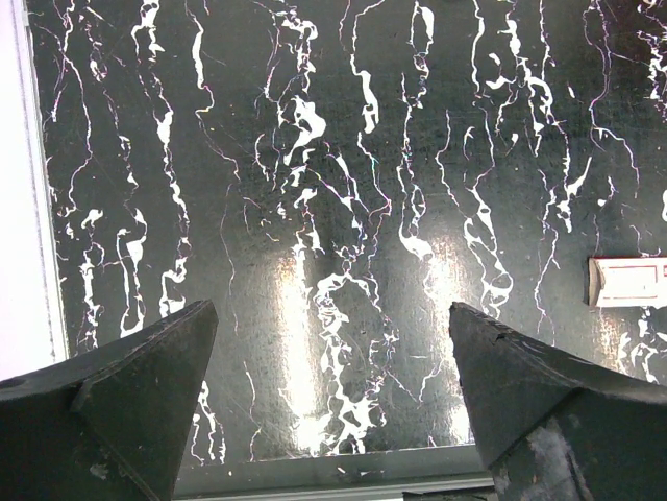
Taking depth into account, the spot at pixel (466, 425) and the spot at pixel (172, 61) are 41cm apart.
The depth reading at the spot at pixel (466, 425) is 35cm.
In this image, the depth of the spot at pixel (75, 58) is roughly 35cm.
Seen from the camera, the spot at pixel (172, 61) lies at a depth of 35cm.
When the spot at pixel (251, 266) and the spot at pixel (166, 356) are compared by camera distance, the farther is the spot at pixel (251, 266).
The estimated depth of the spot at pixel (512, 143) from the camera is 34cm.
